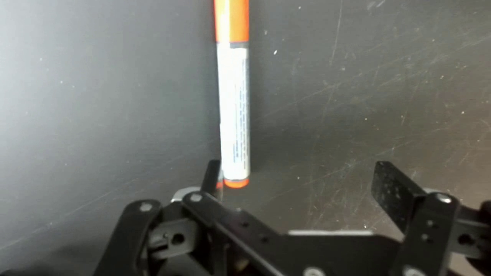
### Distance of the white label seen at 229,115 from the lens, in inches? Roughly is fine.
7 in

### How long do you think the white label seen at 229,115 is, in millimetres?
81 mm

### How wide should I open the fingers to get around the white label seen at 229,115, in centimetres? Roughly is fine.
2 cm

